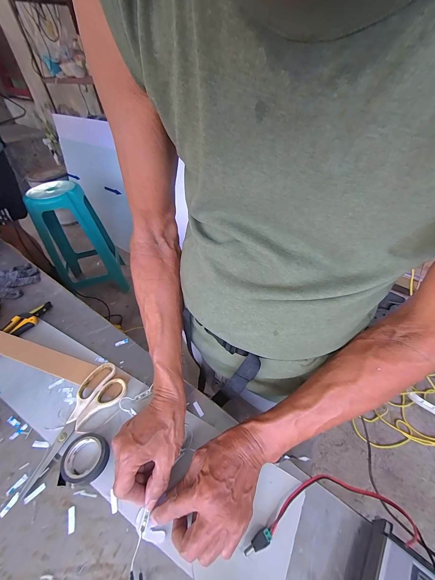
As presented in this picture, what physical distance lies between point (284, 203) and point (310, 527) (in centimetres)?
37.0

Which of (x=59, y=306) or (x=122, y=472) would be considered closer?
(x=122, y=472)

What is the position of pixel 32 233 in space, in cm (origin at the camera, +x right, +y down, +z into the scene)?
(-108.8, -33.4, 136.8)

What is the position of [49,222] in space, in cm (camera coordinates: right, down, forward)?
(-98.1, -39.7, 136.4)

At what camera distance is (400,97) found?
0.412 feet

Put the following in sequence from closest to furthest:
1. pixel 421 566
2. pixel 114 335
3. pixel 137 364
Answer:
1. pixel 421 566
2. pixel 137 364
3. pixel 114 335

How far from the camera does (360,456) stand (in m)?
0.933

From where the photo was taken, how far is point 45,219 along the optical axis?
1.301 meters

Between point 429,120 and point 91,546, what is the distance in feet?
1.644

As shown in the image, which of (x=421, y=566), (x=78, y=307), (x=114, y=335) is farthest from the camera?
(x=78, y=307)

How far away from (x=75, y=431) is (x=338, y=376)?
1.268 feet

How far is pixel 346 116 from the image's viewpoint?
0.453 feet

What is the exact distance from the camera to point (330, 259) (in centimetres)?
23.9

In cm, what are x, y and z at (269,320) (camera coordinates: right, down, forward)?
(5.8, 3.4, 25.9)

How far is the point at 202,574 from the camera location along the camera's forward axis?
25.4 cm

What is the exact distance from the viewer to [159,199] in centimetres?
30.1

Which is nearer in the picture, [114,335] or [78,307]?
[114,335]

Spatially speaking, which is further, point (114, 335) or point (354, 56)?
point (114, 335)

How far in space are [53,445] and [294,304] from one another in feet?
1.303

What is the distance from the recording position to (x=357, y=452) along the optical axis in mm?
941

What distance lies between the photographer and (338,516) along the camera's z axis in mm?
286

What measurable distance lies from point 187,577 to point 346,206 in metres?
0.408

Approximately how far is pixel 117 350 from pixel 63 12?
2439 mm
